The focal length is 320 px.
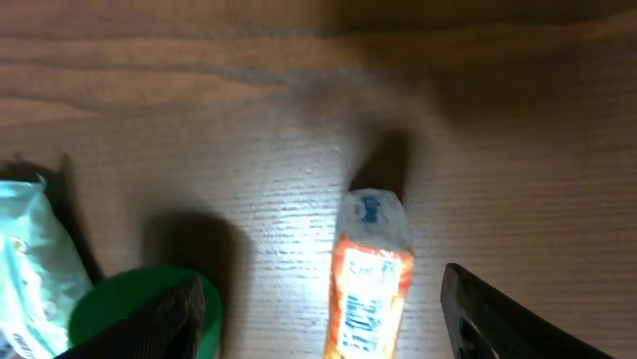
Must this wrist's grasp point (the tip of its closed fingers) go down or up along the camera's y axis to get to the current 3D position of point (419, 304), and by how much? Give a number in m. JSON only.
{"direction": "down", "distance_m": 0.032}

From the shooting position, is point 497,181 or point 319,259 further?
point 319,259

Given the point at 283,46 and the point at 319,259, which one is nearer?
the point at 283,46

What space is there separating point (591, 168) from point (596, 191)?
1.2 centimetres

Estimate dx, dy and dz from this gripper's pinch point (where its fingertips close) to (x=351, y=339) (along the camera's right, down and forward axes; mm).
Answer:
(13, 24, 22)

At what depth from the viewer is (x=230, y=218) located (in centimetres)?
17.2

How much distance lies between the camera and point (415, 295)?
0.169m

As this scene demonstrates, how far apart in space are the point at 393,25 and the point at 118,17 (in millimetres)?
125

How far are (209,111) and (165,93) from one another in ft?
0.077

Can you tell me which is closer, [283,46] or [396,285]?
[396,285]

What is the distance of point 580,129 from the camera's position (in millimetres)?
133

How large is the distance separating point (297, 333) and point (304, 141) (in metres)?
0.114

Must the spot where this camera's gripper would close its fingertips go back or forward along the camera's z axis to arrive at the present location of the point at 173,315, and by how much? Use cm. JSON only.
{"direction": "back", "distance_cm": 1.7}

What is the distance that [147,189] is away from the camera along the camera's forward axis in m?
0.175

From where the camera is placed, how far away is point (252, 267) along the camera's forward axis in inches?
7.07

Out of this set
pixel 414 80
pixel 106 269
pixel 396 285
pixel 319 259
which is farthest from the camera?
pixel 106 269

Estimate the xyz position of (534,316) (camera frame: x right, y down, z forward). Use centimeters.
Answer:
(4.4, 2.8, 6.4)

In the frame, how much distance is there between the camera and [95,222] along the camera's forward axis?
0.187m

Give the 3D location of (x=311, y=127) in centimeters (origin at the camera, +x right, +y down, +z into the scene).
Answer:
(-0.2, -2.4, 15.0)

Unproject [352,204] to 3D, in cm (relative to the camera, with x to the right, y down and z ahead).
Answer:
(1.6, 1.1, 13.5)

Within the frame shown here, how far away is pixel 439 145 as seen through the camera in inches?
5.66

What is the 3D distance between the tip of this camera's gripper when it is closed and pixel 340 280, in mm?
20

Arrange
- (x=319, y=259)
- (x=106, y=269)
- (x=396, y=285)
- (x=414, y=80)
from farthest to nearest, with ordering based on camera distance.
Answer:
(x=106, y=269)
(x=319, y=259)
(x=414, y=80)
(x=396, y=285)

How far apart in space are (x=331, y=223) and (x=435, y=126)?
0.068 meters

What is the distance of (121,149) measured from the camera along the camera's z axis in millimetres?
169

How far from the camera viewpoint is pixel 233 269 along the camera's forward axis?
18.2 cm
